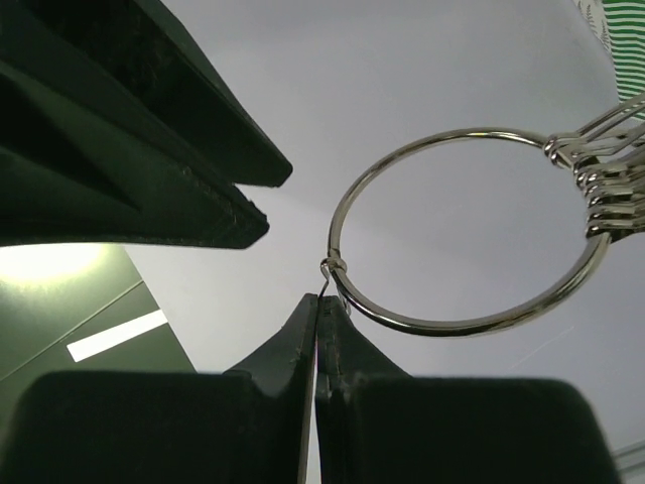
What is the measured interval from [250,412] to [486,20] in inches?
29.55

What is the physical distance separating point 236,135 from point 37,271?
3.529ft

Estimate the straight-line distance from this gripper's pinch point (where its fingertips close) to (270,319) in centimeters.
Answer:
64.4

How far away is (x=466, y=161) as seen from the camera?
0.66 metres

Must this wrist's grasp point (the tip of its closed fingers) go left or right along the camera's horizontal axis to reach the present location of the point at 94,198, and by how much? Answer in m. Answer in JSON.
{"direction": "left", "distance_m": 0.052}

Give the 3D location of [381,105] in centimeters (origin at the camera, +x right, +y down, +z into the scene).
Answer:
(9.8, -24.6, 67.8)

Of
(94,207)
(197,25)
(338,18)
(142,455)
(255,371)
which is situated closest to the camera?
(142,455)

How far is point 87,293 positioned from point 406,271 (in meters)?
0.76

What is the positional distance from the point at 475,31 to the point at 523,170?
9.44 inches

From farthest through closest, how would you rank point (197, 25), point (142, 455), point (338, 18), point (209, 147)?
point (197, 25), point (338, 18), point (209, 147), point (142, 455)

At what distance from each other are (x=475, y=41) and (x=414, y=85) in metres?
0.11

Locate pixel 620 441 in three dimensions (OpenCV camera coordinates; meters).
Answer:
(0.495, 0.325, 0.649)

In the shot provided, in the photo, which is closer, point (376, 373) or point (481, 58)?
point (376, 373)

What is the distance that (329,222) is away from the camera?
0.72 m

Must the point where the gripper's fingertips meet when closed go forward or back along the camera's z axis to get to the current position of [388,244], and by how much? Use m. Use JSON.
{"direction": "forward", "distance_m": 0.554}

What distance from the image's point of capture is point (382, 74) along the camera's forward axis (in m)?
0.67

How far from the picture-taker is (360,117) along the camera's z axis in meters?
0.69

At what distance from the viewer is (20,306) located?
0.98m

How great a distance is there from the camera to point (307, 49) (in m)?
0.70

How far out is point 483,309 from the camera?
0.68 metres

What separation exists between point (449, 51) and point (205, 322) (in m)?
0.68

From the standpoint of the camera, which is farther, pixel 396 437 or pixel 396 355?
pixel 396 355

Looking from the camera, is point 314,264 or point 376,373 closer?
point 376,373

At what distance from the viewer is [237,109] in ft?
0.43

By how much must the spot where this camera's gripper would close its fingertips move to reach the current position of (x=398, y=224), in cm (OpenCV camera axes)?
(13.4, -5.9, 54.5)

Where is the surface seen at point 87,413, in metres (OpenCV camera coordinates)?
(-0.019, 0.013, 0.031)

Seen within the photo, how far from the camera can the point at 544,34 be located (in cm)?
60.9
